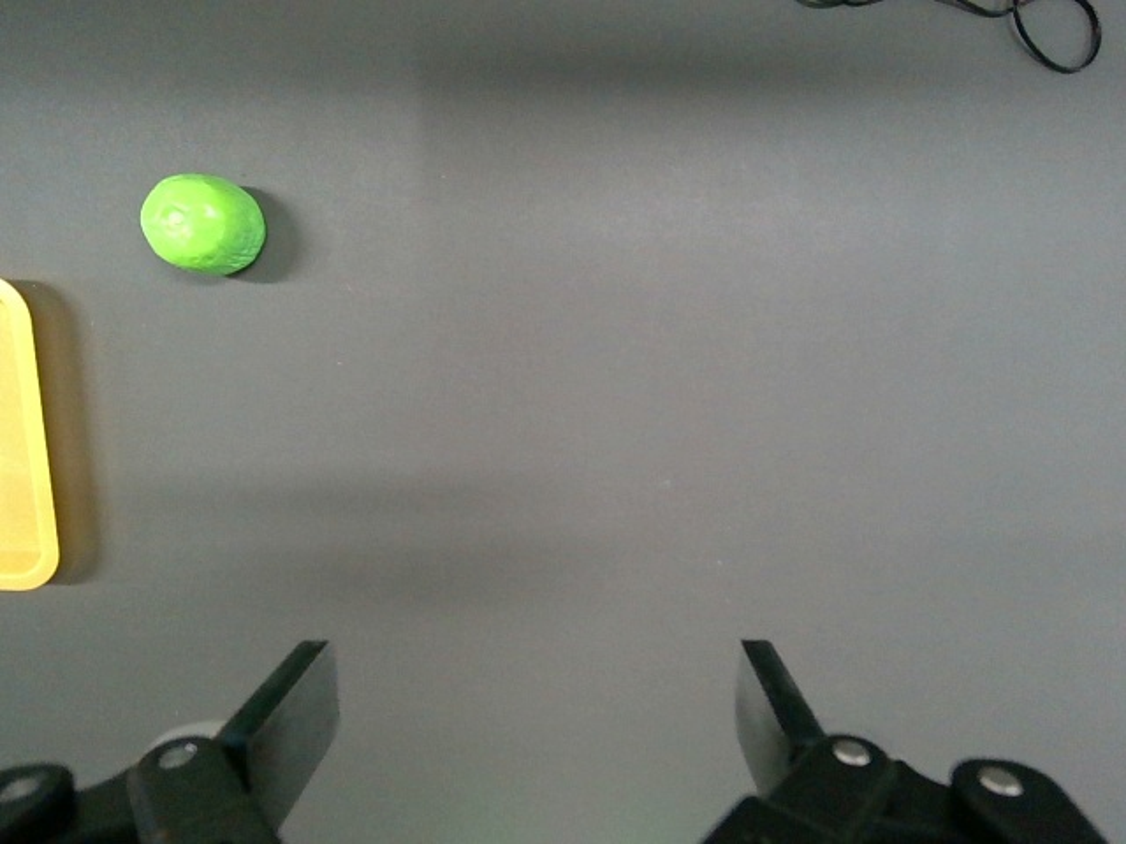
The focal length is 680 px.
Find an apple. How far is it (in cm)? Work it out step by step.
Location: (203, 224)
Opposite edges: (203, 174), (203, 273)
Apparent span = 273 - 174 = 99 px
Actual span ~ 7.0 cm
Depth = focal length * actual span / apparent span = 680 * 7.0 / 99 = 48.1 cm
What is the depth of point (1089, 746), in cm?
63.1
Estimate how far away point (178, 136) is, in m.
0.53
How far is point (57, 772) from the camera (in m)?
0.10
